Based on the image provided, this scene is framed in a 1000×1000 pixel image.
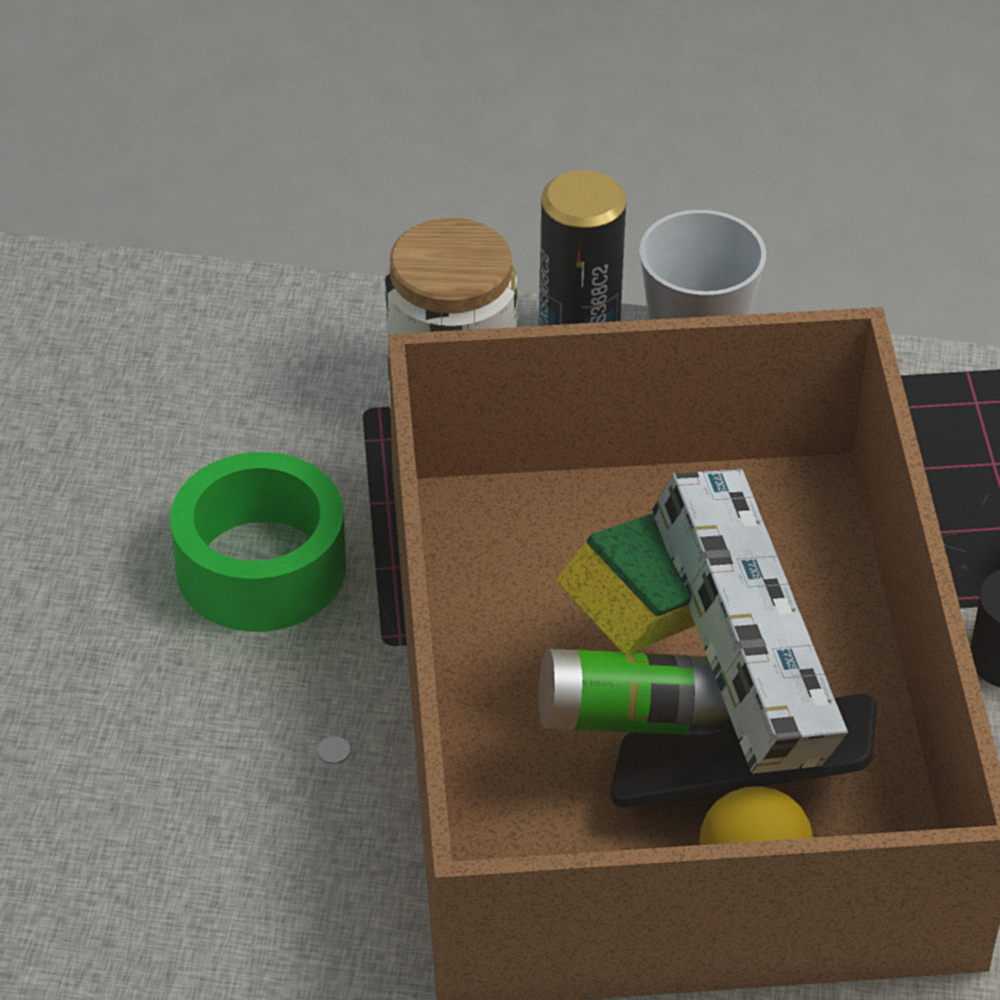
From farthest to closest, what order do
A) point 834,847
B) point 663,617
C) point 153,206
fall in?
point 153,206 > point 663,617 > point 834,847

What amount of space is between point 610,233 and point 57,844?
20.07 inches

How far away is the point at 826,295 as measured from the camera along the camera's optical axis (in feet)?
9.808

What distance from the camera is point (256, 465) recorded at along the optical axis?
1790mm

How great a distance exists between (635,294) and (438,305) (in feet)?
4.023

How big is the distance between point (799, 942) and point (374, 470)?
45.3cm

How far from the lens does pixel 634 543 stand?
1.647 meters

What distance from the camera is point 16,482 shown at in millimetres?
1846

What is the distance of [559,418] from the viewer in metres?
1.817

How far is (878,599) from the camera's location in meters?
1.778

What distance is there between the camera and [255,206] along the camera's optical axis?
10.100ft

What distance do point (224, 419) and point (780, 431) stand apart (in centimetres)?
35.4

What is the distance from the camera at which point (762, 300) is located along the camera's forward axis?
9.789ft

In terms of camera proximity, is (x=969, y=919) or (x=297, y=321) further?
(x=297, y=321)

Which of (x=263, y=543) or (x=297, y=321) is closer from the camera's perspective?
(x=263, y=543)

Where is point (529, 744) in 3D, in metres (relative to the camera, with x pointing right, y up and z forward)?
(0.017, -0.141, 1.700)

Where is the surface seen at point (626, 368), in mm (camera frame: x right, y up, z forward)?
(77, 80, 1790)
